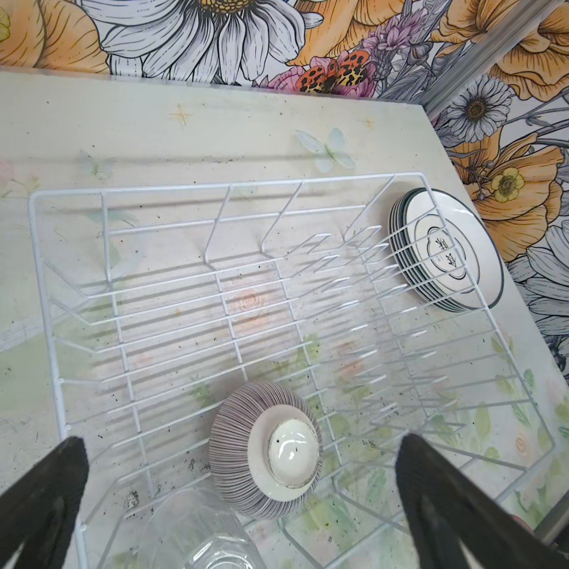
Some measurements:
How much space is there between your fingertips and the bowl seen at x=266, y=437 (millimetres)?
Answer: about 190mm
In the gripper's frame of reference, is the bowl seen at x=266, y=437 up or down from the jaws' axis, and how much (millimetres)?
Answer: down 146mm
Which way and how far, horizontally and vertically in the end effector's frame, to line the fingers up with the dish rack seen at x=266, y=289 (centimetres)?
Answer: right 3.3cm and down 11.1cm
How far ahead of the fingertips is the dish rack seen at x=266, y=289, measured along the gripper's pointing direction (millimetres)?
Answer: about 294mm
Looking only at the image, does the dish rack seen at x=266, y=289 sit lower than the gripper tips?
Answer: no
